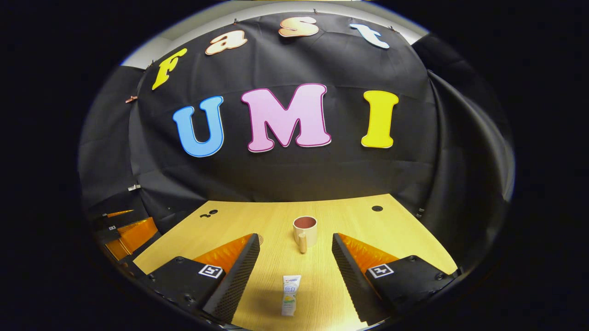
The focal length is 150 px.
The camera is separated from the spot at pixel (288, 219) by 597 millimetres.
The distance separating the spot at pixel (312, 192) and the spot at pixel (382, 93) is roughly 638 millimetres.
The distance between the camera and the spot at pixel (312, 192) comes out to 719 millimetres.
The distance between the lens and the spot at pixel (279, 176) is 691 millimetres.
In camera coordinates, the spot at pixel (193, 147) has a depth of 614 millimetres.
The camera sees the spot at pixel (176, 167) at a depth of 688 millimetres.
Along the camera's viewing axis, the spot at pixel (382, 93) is 482 millimetres out.
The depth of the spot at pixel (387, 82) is 458 millimetres.
